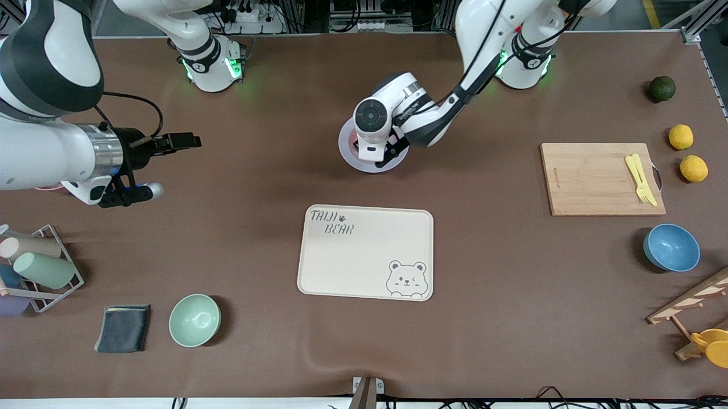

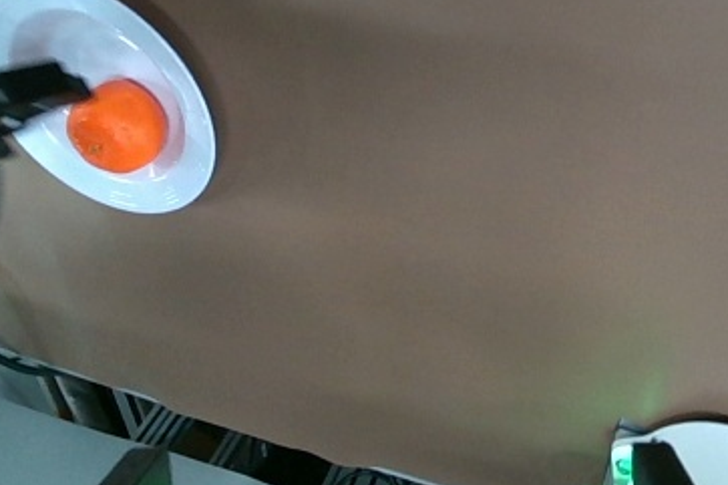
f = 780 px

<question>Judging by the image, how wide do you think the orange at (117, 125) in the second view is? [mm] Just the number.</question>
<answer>75</answer>
